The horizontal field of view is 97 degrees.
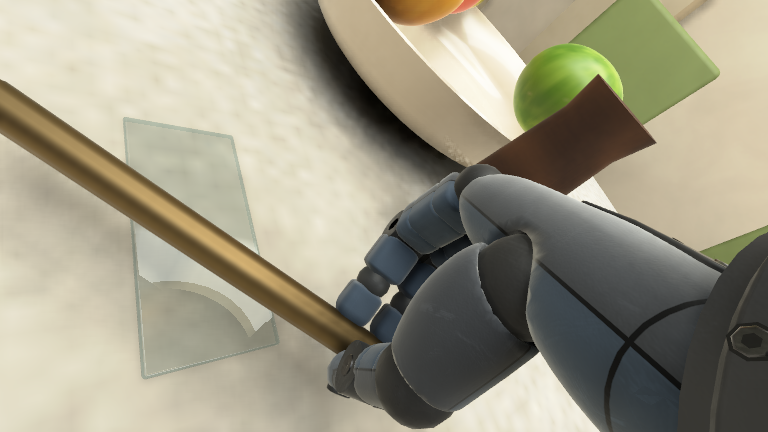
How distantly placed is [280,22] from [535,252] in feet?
1.133

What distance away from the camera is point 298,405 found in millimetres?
157

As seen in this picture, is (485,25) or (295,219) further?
(485,25)

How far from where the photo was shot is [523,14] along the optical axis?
1976 millimetres

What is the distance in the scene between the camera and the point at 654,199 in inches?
60.21

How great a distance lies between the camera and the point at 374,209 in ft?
0.868

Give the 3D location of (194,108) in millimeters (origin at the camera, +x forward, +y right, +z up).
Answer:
(209, -116, 66)

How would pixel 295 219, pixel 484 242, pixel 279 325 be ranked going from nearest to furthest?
pixel 484 242
pixel 279 325
pixel 295 219

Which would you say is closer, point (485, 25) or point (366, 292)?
point (366, 292)

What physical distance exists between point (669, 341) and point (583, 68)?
0.326 m

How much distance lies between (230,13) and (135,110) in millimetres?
149

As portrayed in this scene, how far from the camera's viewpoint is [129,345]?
131mm

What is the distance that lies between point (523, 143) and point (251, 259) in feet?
0.514

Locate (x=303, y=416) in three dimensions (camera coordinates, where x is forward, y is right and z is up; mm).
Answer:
(156, -37, -91)

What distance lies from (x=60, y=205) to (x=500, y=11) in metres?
2.451

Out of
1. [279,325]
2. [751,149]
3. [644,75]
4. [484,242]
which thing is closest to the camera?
[484,242]

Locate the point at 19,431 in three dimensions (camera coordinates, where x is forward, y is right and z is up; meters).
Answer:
(0.104, -0.111, -0.066)

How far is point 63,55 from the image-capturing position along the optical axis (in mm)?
175

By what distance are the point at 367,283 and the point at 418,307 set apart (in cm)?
6.2

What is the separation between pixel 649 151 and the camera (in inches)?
60.83

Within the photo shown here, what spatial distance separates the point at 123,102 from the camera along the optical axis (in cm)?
18.2

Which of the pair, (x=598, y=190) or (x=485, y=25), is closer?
(x=485, y=25)

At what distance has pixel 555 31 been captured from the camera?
177.0 cm
